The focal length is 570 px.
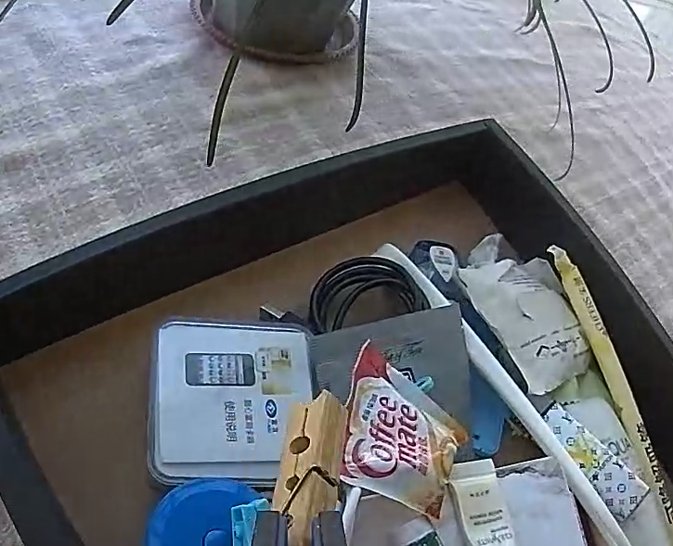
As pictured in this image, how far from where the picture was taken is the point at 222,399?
0.778 ft

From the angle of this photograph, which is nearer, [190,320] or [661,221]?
[190,320]

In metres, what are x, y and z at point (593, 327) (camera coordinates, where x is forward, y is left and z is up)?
(0.320, -0.154, -0.028)

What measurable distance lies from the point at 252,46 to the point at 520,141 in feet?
0.77

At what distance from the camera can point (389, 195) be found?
35.8 cm

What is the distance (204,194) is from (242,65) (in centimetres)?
13.7

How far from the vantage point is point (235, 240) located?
289mm

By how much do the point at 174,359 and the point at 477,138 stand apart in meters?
0.25

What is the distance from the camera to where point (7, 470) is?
0.559 feet

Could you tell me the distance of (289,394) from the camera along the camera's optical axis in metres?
0.25

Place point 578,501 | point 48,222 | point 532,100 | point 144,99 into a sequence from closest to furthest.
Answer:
point 578,501 → point 48,222 → point 144,99 → point 532,100

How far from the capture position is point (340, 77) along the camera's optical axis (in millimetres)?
439

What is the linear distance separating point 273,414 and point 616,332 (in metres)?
0.22

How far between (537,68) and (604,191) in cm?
17.5

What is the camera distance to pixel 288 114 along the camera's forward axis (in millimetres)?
395

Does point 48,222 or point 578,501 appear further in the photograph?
point 48,222

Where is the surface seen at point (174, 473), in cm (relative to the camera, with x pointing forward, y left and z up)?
(21.6, 6.5, -8.0)

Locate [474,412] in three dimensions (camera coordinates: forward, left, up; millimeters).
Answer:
(274, -69, -68)

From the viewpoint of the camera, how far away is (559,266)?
339mm

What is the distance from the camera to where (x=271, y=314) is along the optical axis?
0.29 m

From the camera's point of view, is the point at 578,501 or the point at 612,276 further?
the point at 612,276

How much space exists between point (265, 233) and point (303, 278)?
35mm

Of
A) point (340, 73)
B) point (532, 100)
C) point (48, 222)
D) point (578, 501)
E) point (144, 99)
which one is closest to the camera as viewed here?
point (578, 501)
